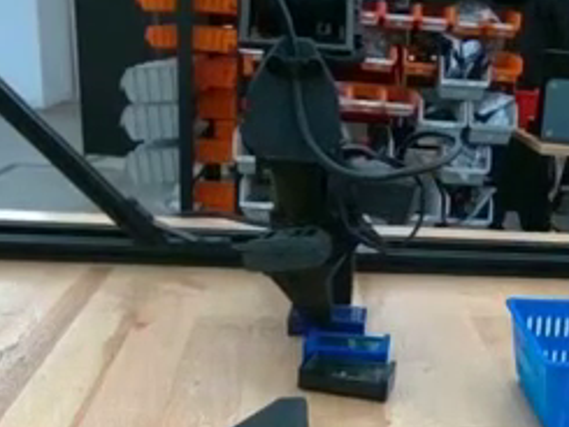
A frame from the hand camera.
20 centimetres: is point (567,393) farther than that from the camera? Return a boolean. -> true
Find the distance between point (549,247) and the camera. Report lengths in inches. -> Roughly 31.6 inches.
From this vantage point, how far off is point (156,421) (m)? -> I'd estimate 0.458 metres.
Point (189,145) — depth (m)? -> It's roughly 3.061 metres from the lens.
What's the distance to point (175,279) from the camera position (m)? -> About 0.713 metres.
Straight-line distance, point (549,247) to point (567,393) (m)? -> About 0.395 metres.
